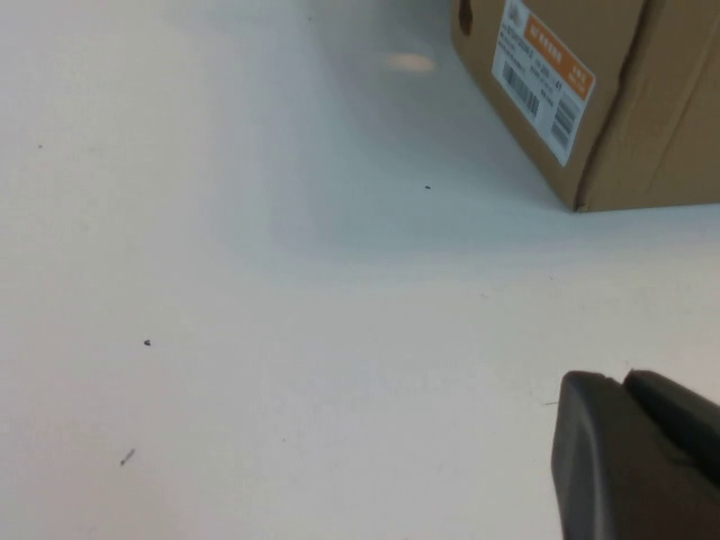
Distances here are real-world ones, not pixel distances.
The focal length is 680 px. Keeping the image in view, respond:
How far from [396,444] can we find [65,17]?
445 mm

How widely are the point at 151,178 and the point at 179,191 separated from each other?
2.1 cm

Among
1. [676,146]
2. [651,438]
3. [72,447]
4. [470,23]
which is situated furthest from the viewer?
[470,23]

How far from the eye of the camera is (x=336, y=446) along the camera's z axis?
0.259 meters

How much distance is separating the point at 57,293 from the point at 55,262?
0.022 metres

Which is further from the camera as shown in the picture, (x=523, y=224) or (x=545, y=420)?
(x=523, y=224)

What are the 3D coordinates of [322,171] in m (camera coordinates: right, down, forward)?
(-0.020, -0.066, 0.395)

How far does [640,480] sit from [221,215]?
308 mm

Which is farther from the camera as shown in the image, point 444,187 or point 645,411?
point 444,187

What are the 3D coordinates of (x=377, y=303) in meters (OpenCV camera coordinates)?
(0.010, 0.008, 0.317)

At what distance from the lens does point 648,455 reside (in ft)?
0.270

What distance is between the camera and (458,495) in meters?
0.247

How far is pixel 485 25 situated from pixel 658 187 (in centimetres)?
14.7

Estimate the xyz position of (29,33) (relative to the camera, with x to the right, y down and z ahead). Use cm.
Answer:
(-24.0, -18.6, 50.6)

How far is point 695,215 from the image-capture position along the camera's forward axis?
379mm

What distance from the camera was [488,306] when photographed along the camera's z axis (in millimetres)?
320

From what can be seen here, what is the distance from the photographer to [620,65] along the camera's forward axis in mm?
293

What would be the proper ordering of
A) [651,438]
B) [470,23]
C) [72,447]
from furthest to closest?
[470,23] → [72,447] → [651,438]

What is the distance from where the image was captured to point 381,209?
1.217 ft

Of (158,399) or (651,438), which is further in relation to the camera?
(158,399)

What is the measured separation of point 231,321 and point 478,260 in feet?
0.419

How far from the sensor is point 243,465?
0.825 feet

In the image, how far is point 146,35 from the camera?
0.510m
